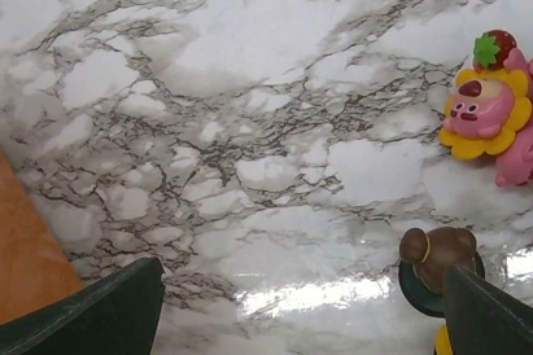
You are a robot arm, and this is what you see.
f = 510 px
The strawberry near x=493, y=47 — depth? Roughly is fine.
From the lens, the strawberry near x=493, y=47 is about 26 cm away.

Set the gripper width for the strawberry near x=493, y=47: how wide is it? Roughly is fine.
To fit around the strawberry near x=493, y=47, the fingers should spread 2 cm.

